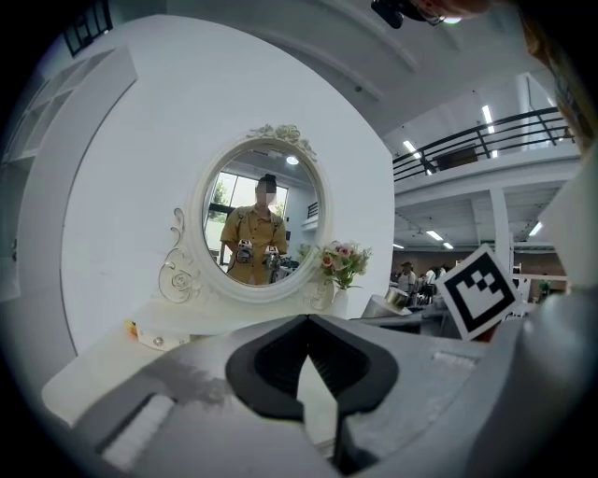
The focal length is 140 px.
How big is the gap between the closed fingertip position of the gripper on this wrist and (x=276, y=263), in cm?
41.1

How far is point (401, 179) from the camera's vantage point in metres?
2.542

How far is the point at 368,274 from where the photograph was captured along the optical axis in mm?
718

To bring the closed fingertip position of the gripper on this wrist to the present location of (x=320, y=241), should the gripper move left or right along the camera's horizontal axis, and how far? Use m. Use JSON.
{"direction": "right", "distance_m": 0.069}

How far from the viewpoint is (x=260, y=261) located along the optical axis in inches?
19.16

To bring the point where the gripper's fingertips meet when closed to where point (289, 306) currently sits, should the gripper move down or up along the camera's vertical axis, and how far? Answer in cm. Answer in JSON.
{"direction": "down", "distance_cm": 19.2}

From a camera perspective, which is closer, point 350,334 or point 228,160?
point 350,334

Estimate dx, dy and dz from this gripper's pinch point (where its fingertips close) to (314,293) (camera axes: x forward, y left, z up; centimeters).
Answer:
(43.0, -4.4, -15.3)

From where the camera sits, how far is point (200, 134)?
0.375m

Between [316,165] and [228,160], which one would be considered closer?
[228,160]

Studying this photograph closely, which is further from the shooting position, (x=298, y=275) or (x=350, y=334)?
(x=298, y=275)

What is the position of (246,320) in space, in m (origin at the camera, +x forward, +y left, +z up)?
(0.427, 0.188, -0.270)

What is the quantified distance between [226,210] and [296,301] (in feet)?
1.364

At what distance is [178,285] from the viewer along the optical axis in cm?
34.5

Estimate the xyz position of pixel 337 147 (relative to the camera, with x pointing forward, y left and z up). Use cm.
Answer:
(62.9, -18.6, 48.5)

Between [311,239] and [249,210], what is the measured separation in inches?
10.29

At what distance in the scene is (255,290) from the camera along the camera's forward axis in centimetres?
45.6

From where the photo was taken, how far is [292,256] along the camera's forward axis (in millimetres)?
532

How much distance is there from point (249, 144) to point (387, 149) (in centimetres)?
106.6

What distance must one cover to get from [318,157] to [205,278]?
0.640 meters

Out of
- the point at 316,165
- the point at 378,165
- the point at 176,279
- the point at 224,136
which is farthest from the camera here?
the point at 378,165

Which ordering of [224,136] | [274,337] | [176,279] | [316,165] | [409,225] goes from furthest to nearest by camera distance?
[409,225]
[316,165]
[224,136]
[176,279]
[274,337]

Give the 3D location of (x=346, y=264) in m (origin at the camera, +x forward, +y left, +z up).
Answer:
(0.450, -0.148, -0.076)

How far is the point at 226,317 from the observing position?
1.327 feet

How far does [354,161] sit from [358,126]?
0.336m

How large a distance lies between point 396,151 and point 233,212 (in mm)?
5942

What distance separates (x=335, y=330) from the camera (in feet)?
0.256
